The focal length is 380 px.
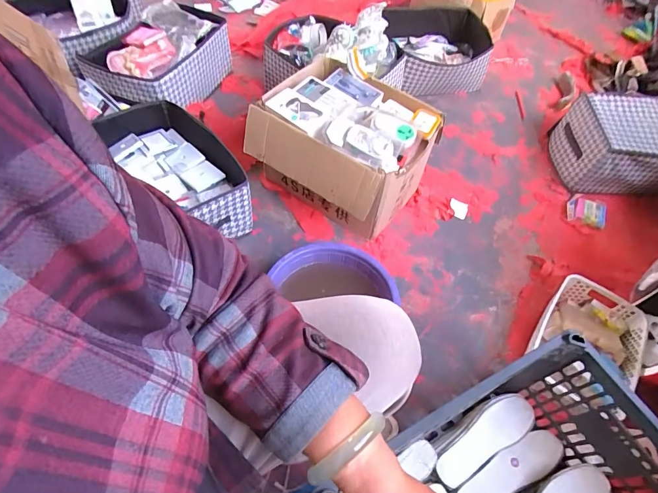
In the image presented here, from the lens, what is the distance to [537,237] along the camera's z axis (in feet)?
3.62

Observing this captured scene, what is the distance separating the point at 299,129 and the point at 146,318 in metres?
0.71

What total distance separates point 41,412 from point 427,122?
911mm

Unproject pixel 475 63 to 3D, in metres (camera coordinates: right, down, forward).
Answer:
(0.510, -0.636, 1.308)

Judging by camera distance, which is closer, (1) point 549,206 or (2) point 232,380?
(2) point 232,380

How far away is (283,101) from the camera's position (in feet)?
3.07

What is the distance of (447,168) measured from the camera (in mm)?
1197

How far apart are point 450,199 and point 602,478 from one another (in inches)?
28.74

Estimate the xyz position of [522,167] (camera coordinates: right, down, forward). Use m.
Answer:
(0.660, -0.271, 1.279)

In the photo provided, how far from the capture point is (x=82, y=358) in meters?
0.19

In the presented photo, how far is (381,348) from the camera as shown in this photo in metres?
0.37

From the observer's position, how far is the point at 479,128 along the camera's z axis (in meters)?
1.34

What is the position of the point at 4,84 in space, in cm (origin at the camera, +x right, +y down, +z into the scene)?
(-14.2, -7.1, 16.9)

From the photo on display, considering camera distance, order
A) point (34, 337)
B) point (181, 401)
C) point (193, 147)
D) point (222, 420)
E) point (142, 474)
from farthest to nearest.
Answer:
point (193, 147) → point (222, 420) → point (181, 401) → point (142, 474) → point (34, 337)

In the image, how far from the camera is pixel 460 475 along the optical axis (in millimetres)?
676

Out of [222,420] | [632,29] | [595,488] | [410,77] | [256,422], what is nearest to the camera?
[256,422]

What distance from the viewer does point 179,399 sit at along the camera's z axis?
24.9 centimetres

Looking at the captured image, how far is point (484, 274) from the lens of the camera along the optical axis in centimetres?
99.5

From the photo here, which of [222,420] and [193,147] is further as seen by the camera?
[193,147]

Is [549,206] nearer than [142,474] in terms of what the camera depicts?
No

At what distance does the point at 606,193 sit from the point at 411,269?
74.0 centimetres

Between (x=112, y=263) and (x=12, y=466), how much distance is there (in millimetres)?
90

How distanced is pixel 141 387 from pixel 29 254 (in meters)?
0.09
